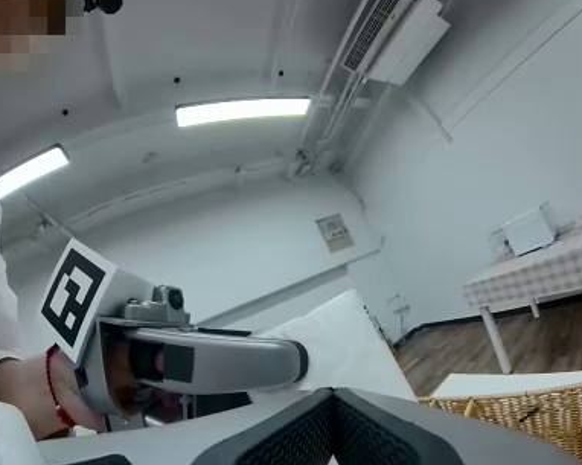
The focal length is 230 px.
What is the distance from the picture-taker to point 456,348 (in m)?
1.802

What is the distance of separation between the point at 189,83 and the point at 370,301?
10.992 ft

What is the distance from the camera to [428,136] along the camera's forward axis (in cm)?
229.3

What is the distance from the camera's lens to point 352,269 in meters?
3.147

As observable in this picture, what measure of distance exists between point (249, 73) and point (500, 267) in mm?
2814

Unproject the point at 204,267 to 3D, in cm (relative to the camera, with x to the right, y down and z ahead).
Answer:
(-104.3, 40.0, 274.0)

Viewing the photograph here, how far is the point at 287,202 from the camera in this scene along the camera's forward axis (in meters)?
3.312

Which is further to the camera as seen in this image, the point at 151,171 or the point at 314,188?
the point at 314,188

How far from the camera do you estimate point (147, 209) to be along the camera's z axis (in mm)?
2853

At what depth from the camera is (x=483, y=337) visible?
5.363ft

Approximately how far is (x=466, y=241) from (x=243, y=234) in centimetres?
269.2

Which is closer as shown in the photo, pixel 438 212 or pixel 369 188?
pixel 438 212

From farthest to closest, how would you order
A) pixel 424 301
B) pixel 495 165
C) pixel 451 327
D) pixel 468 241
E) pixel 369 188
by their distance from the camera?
pixel 369 188 → pixel 424 301 → pixel 451 327 → pixel 468 241 → pixel 495 165

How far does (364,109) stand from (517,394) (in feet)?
11.213

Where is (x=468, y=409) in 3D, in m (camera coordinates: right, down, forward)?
(0.224, 0.225, 0.186)

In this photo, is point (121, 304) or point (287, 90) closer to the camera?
point (121, 304)

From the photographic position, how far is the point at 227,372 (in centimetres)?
9.7

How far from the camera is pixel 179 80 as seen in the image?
1981 millimetres

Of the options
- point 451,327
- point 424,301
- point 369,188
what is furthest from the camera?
point 369,188

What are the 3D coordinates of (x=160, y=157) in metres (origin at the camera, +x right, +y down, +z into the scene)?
(-1.504, -0.880, 2.565)

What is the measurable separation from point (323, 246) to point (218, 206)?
1.502 metres

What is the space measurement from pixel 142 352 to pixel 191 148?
2966 mm

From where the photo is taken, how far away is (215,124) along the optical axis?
8.265ft
